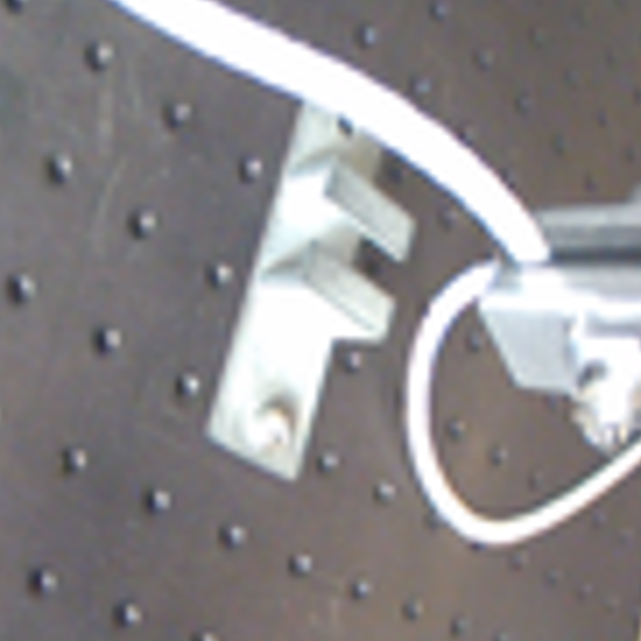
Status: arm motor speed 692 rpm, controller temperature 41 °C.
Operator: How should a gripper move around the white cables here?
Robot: Move slowly and keep clear of the cables so they don't get snagged, pulled or pinched.
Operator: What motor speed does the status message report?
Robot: 692 rpm
Operator: the depth at the point at (x=165, y=447)? No need to be exact.
Robot: About 8 in from the camera.
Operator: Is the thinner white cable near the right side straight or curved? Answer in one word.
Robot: Curved
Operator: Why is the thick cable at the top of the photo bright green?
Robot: The thick cable at the top is white, not green.
Operator: How far is the point at (x=334, y=447) away from the point at (x=292, y=200)? No need to be exact.
Robot: My estimate is 2 in.
Operator: What is the distance between the camera and the fixture located at (x=306, y=306)? No need to be exact.
Robot: The camera is 8 in from the fixture located at (x=306, y=306).
Operator: Based on this photo, what's the distance between the point at (x=320, y=165) and the fixture located at (x=306, y=306)? No need to be exact.
Robot: Best guess: 1 in.
